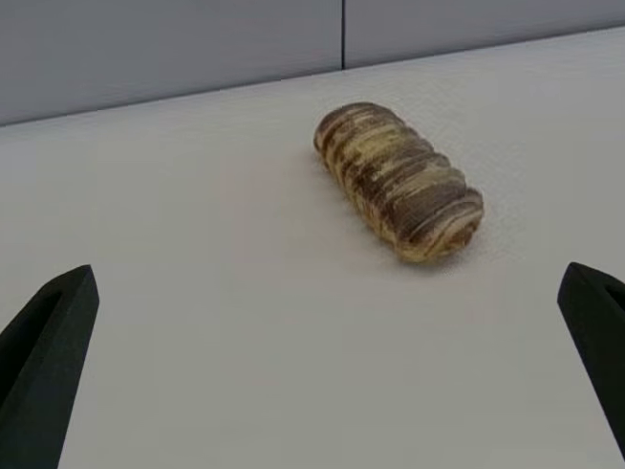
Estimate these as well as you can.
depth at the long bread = 40.7 cm
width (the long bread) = 6.7 cm
